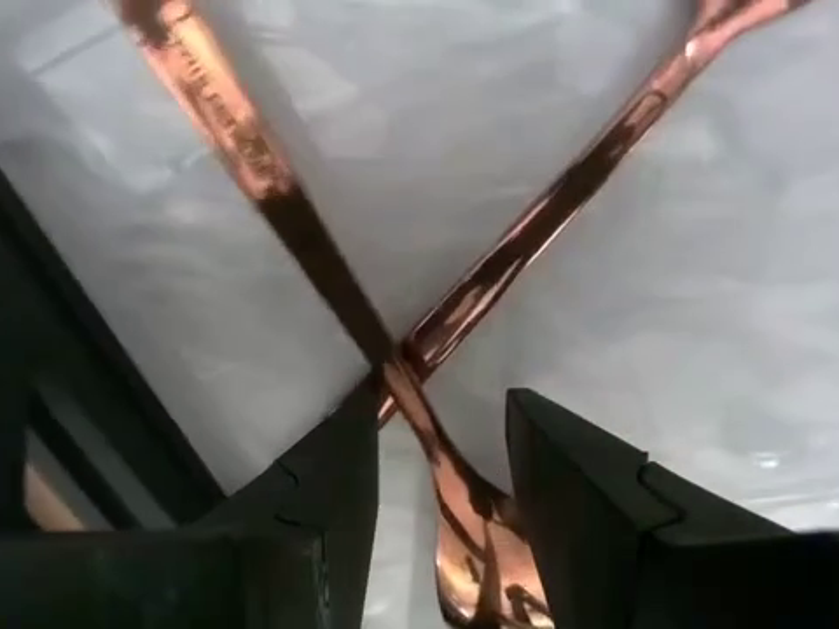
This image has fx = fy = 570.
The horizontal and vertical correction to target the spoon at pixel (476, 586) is 1.0 cm right and 4.7 cm down.
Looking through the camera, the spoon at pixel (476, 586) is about 13.0 cm away.
